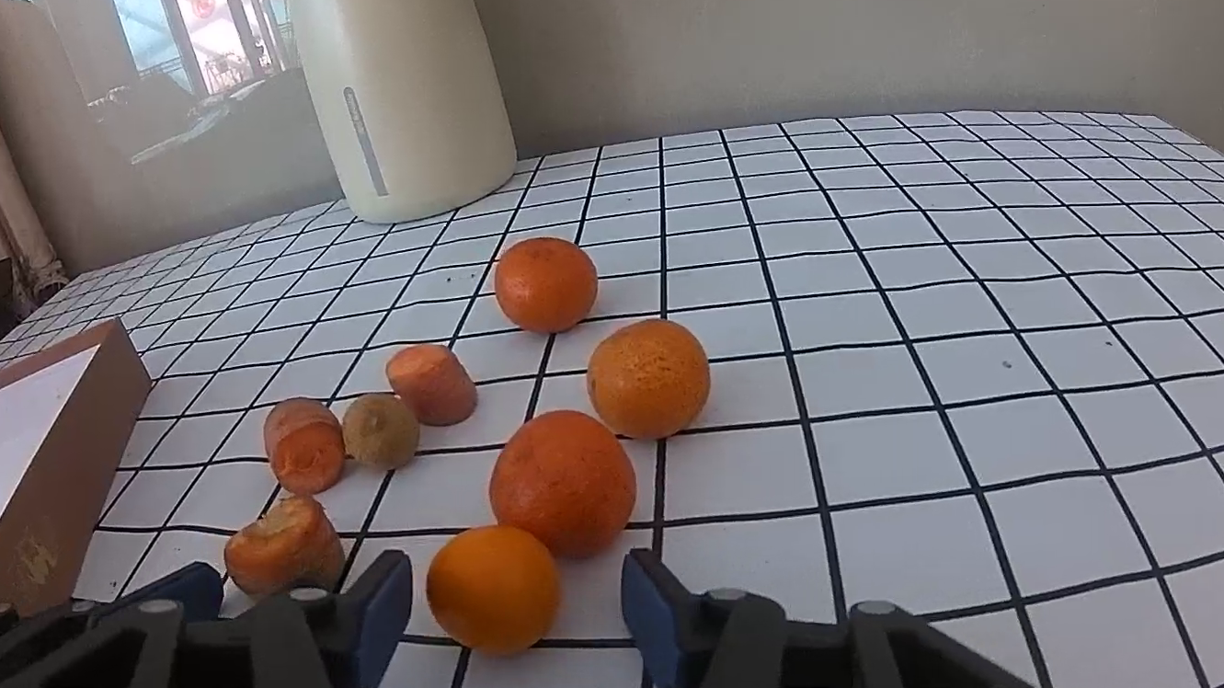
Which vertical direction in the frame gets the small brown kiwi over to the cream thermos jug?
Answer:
Up.
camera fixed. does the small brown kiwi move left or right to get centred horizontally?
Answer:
Right.
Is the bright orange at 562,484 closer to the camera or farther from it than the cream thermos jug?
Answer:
Closer.
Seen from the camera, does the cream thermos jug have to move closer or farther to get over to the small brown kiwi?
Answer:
Closer.
